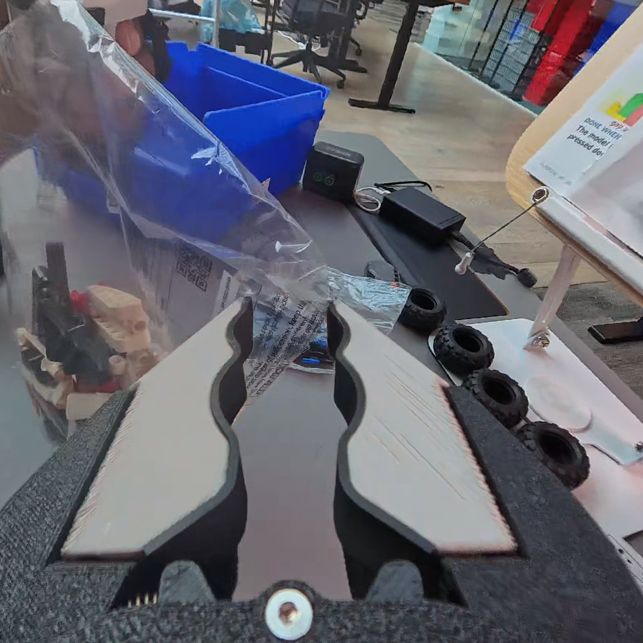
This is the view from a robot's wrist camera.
(1) Compare the depth of the surface at (524,218) and the surface at (167,444). Which is farther?
Solution: the surface at (524,218)
(2) Farther one, the surface at (480,476) or the surface at (474,148)?
Solution: the surface at (474,148)
(3) i need the depth for the surface at (136,153)
Use m. Roughly is fine.
Solution: 0.14 meters
